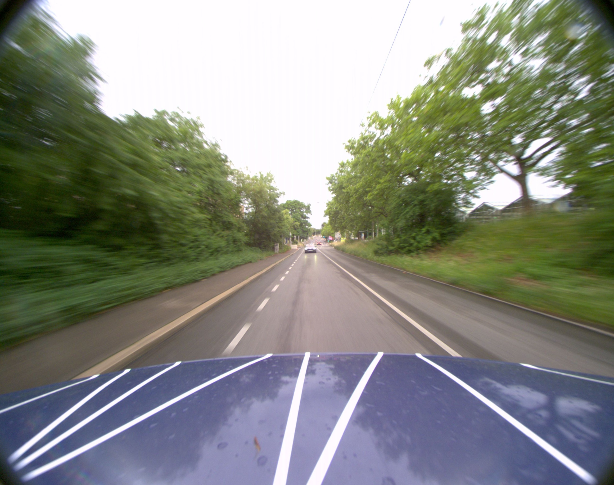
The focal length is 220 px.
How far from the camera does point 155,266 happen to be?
7062mm

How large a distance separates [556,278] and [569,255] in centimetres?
256

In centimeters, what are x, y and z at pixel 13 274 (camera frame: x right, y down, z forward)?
(-501, 51, 367)

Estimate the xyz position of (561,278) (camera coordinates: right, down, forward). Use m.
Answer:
(6.96, 0.91, 5.93)

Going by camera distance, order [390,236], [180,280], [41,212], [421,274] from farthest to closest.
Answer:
1. [390,236]
2. [421,274]
3. [180,280]
4. [41,212]

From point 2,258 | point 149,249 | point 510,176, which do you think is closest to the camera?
point 2,258

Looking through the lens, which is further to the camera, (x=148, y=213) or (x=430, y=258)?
(x=430, y=258)

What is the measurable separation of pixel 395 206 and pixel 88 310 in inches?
603

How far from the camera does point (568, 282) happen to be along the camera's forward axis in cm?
580

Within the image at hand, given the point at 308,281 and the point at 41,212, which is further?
the point at 308,281

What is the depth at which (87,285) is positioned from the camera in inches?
193

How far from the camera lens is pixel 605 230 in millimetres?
5760

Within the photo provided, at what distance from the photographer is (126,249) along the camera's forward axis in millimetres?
6334

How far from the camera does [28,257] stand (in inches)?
158

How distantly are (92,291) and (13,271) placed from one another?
3.78 ft

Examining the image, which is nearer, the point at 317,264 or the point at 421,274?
the point at 421,274

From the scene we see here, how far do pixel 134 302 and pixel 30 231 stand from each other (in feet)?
12.9

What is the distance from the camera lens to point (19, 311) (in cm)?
340

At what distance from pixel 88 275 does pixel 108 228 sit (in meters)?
1.51

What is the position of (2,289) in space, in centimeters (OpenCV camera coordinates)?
(-509, 74, 360)

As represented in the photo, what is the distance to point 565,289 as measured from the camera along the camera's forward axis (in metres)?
5.44

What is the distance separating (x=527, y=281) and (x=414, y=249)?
25.2ft

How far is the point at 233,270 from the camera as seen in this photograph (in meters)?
12.1
